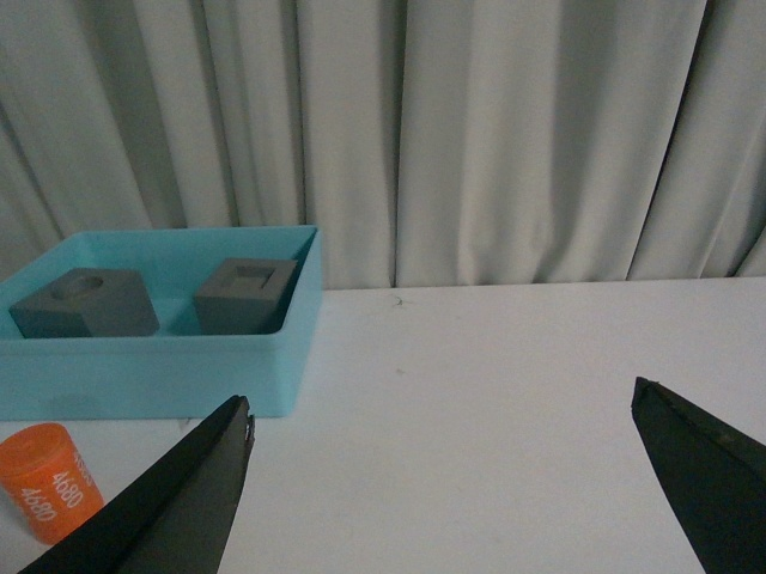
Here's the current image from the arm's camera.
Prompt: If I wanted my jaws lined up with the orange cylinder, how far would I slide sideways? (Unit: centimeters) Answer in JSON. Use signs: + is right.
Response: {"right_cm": -23.7}

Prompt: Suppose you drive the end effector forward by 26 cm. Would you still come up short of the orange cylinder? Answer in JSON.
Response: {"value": false}

